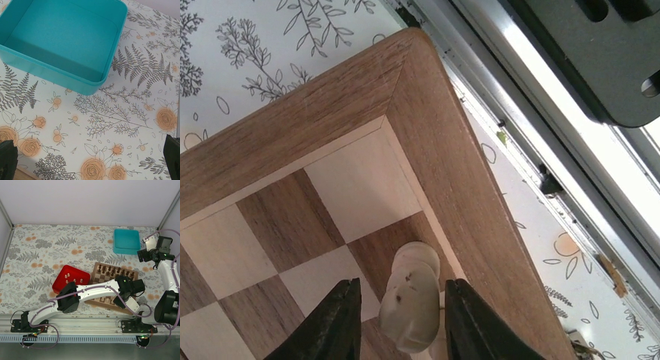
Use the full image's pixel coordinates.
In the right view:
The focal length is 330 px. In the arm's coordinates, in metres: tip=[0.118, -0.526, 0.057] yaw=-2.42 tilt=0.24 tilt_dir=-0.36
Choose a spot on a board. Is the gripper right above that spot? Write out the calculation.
Board: pixel (302, 127)
Spot straight below the gripper: (402, 296)
Gap right in the image: about -0.034 m
Gap up in the image: about 0.049 m
Image right, in the arm's axes = (cos(yaw), sin(yaw)) = (cos(-2.42), sin(-2.42)) = (-0.751, -0.661)
Image up, in the arm's axes = (-sin(yaw), cos(yaw)) = (0.661, -0.751)
Move = gap right * image right + gap up * image up = -0.034 * (-0.751, -0.661) + 0.049 * (0.661, -0.751) = (0.058, -0.014) m
Goal = tip + move = (0.118, -0.526) + (0.058, -0.014) = (0.176, -0.540) m
Length of the move = sqrt(0.058^2 + (-0.014)^2) = 0.060 m
Lined up (within 0.02 m)? 0.060 >= 0.02, so no
